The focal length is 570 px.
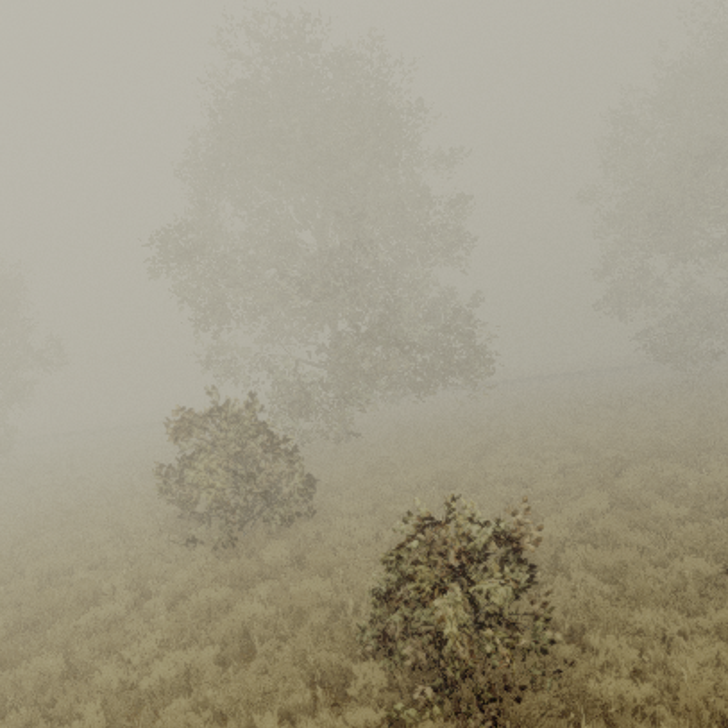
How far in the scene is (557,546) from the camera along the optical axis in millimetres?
11086

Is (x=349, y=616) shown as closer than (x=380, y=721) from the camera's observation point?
No

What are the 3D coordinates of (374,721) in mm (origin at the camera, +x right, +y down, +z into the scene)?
(66, 4016, 6782)

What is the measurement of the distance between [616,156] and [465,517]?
2862 cm

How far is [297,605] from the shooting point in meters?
8.71

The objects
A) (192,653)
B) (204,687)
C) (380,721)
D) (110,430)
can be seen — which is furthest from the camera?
(110,430)

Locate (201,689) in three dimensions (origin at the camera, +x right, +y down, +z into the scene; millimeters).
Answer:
(-1994, 3898, 6918)

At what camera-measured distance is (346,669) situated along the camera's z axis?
7243 millimetres

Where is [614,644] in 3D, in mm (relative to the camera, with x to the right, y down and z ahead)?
(2708, 3089, 6981)

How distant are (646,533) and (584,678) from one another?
17.6 ft

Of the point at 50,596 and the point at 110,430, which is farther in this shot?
the point at 110,430

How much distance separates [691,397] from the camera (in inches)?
1087

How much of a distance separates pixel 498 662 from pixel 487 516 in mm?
7635

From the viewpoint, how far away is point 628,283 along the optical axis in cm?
3302

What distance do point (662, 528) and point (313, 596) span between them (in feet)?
22.6

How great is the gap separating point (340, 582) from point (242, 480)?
333 centimetres

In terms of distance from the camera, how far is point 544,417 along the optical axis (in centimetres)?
2645

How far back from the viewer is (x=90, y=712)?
6.14 m

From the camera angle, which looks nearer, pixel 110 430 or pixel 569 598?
pixel 569 598

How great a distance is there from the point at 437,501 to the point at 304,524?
11.0 ft

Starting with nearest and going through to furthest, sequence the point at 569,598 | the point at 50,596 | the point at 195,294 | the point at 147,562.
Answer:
the point at 569,598
the point at 50,596
the point at 147,562
the point at 195,294

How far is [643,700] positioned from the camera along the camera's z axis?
6.33 metres
